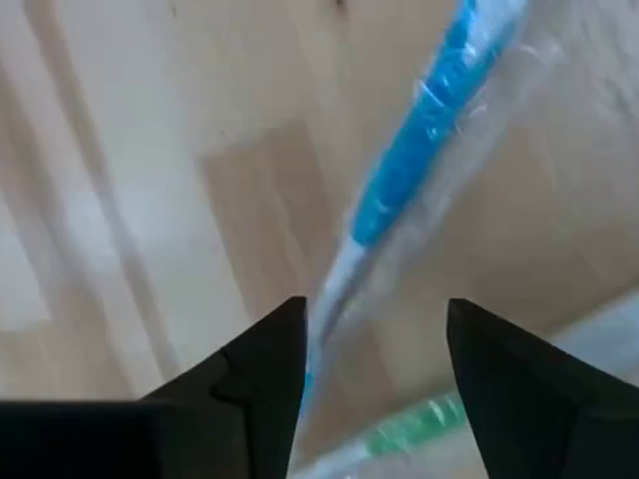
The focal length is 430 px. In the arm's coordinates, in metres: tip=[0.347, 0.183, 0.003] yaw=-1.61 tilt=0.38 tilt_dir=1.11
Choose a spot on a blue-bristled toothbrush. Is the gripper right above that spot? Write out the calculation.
Blue-bristled toothbrush: at (479, 33)
Where the gripper would land: (389, 299)
Offset right in the picture ~ 0.019 m
Offset up in the picture ~ 0.068 m
Picture right, in the arm's axes = (cos(yaw), sin(yaw)) = (cos(-1.61), sin(-1.61)) = (-0.039, -0.999)
Picture up, in the arm's axes = (-sin(yaw), cos(yaw)) = (0.999, -0.039)
Move = offset right * picture right + offset up * picture up = 0.019 * (-0.039, -0.999) + 0.068 * (0.999, -0.039) = (0.067, -0.022) m
New position = tip + move = (0.347, 0.183) + (0.067, -0.022) = (0.414, 0.161) m
Distance to move = sqrt(0.067**2 + (-0.022)**2) = 0.071 m
Lined up (within 0.02 m)? 0.071 >= 0.02, so no
